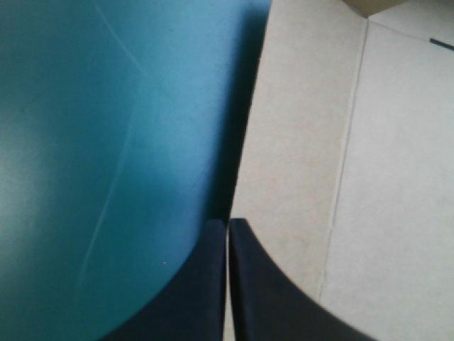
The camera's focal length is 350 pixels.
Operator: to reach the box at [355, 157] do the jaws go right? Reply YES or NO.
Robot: YES.
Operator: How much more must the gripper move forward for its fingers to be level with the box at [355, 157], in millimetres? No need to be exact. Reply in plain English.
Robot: 150 millimetres from the fingertips.
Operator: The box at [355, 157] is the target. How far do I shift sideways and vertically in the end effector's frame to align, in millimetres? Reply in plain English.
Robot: Move 100 millimetres right and 27 millimetres down.
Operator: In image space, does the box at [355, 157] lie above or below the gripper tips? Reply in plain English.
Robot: The box at [355, 157] appears above the gripper tips in the image.
